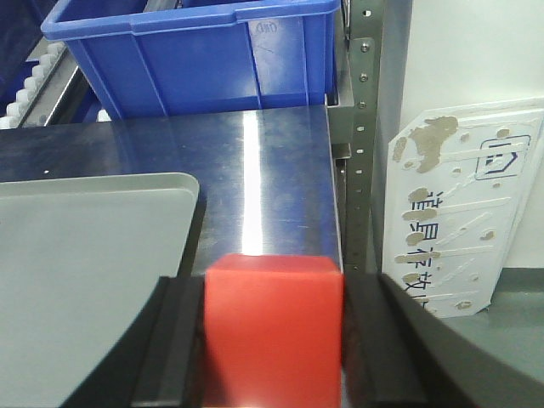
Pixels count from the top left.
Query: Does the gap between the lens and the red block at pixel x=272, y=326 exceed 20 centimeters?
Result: no
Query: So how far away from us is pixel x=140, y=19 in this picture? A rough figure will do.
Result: 49 centimeters
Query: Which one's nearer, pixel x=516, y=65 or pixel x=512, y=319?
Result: pixel x=516, y=65
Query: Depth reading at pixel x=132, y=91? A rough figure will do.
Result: 58 centimeters
